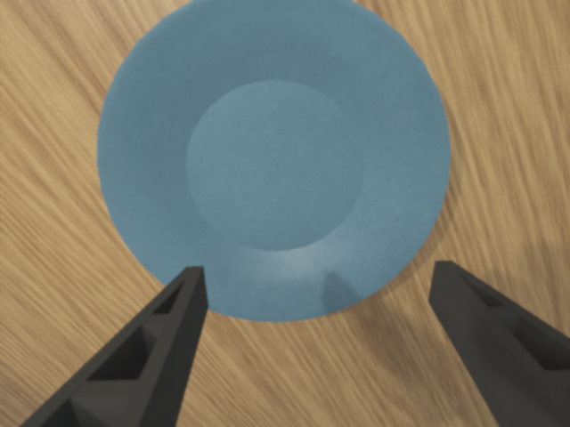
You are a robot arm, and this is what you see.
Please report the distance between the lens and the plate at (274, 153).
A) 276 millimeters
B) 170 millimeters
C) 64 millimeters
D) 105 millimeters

B

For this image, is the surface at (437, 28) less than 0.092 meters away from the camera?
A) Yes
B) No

B

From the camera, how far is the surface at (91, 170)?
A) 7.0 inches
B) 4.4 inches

A

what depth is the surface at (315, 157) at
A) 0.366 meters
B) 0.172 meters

B

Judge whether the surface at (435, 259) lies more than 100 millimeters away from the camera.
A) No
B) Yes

B

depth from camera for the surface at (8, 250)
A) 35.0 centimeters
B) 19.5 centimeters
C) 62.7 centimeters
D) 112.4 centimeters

B

